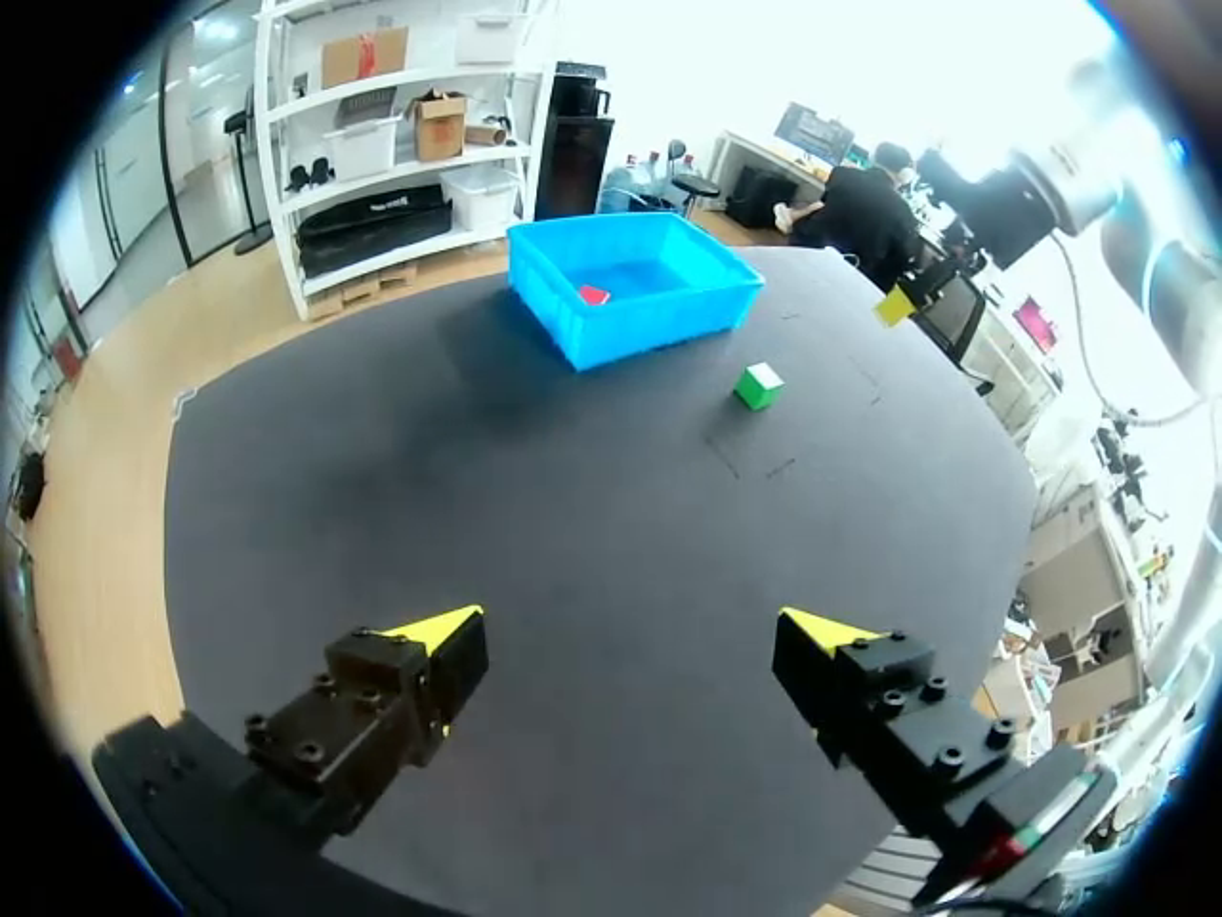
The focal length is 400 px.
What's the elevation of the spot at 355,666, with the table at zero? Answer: 165 millimetres
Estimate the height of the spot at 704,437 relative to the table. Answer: 0 millimetres
